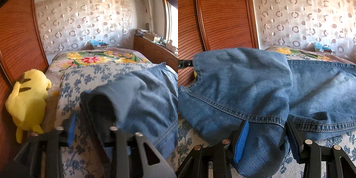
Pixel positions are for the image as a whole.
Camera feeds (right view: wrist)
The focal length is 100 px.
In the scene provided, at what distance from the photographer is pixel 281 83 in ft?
0.591

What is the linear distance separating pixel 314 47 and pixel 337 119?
6.184 ft

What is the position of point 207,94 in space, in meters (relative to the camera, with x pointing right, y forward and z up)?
(-0.116, 0.169, -0.009)

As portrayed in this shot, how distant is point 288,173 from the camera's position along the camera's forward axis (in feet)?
0.294

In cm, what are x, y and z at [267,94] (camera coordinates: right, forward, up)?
(0.1, 15.1, -0.9)

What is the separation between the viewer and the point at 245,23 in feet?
3.278

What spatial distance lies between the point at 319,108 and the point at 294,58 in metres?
0.249

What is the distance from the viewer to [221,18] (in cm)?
69.6

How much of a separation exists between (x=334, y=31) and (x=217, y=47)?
1.912m

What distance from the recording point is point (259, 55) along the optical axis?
9.50 inches

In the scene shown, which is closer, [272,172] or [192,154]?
[192,154]

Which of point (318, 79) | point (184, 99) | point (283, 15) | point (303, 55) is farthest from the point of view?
point (283, 15)

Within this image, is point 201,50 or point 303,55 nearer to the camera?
point 201,50

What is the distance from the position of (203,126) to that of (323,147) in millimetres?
156

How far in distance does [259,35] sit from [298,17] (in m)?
0.957

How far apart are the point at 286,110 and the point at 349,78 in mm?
244

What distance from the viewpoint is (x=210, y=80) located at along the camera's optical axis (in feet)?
0.666

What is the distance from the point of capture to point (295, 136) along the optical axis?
0.080 meters

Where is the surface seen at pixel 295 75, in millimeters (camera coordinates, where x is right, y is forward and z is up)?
(71, 241, 34)

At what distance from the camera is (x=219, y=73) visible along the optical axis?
0.215m

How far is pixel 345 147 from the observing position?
0.099 metres

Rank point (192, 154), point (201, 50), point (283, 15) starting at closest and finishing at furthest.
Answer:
point (192, 154) → point (201, 50) → point (283, 15)
